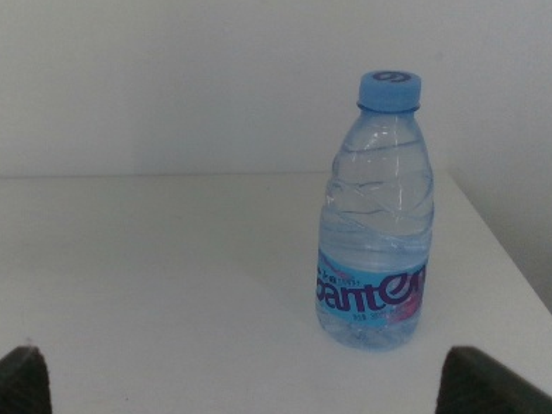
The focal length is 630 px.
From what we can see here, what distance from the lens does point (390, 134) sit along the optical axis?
0.361 m

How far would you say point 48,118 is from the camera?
599 millimetres

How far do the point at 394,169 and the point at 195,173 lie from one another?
1.032ft

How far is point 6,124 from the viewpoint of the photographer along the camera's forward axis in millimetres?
598

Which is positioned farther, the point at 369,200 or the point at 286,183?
the point at 286,183

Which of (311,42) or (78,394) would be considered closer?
(78,394)

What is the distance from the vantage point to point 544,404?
96 millimetres

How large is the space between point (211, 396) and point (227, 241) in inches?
7.14

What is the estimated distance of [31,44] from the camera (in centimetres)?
56.6

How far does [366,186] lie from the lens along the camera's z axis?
14.51 inches

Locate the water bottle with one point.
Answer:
(376, 218)

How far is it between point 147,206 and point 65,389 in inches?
9.68

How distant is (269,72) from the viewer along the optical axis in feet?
1.969

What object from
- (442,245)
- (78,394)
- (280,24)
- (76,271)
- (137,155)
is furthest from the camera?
(137,155)

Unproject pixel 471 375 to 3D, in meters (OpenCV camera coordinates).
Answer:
(0.031, 0.027, 0.106)

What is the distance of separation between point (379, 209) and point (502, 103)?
0.321 meters

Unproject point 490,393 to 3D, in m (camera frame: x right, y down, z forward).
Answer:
(0.032, 0.028, 0.100)

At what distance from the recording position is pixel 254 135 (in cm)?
62.7
